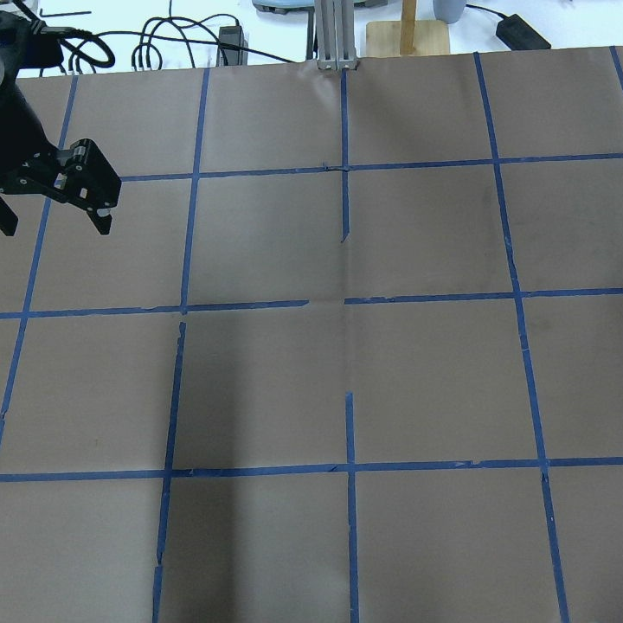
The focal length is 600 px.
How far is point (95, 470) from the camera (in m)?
0.801
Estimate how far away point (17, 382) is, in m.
0.862
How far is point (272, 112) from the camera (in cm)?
104.0
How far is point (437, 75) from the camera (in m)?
1.051
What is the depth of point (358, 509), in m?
0.765
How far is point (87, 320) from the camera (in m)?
0.895
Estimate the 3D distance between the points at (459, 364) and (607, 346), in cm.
20.6
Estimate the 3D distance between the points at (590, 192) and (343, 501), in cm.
60.0
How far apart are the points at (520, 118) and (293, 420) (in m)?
0.620
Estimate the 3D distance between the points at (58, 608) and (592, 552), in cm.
65.2
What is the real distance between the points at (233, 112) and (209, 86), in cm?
8.2
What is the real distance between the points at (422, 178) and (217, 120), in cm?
36.9
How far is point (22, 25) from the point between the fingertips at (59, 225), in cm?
17.9
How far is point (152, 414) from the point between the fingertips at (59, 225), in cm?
33.6
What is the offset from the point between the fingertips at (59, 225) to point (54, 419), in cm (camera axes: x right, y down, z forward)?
-12.2, 23.1, 25.3
